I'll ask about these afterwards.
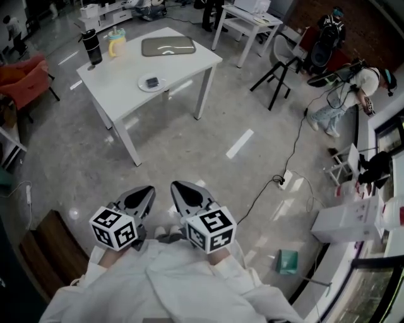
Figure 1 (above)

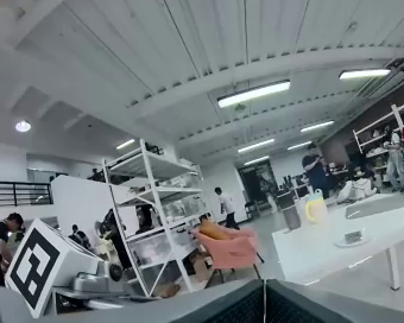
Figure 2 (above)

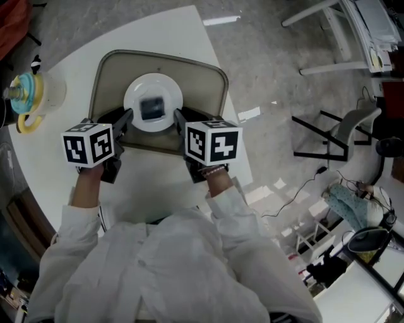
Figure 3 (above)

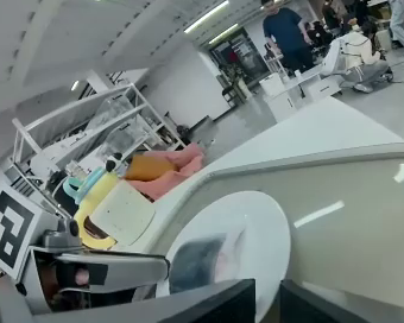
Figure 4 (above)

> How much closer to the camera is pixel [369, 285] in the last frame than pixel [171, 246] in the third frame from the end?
1.77 metres.
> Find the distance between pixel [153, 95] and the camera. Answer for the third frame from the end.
2.92 metres.
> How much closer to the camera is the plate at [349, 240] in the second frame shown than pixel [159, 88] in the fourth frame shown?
4.68 metres.
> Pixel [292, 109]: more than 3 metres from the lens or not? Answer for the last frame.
No.
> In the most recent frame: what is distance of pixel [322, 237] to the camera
0.11 metres.
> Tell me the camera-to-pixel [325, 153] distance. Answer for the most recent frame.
0.16 metres.
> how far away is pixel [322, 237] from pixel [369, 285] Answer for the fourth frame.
0.05 metres.
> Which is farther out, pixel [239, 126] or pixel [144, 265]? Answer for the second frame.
Pixel [239, 126].
